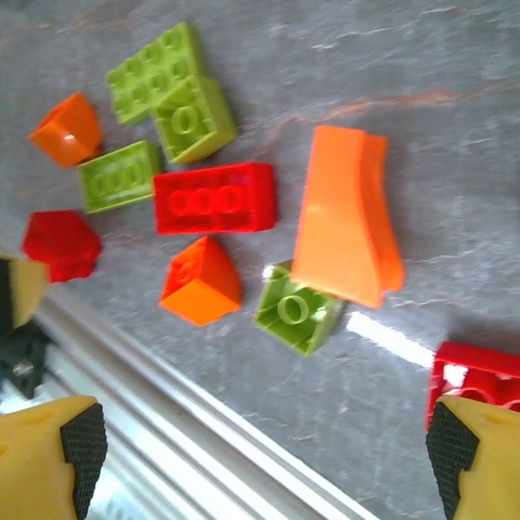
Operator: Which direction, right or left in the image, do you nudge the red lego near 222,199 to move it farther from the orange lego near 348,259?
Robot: Left
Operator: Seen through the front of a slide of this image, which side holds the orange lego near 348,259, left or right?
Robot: Right
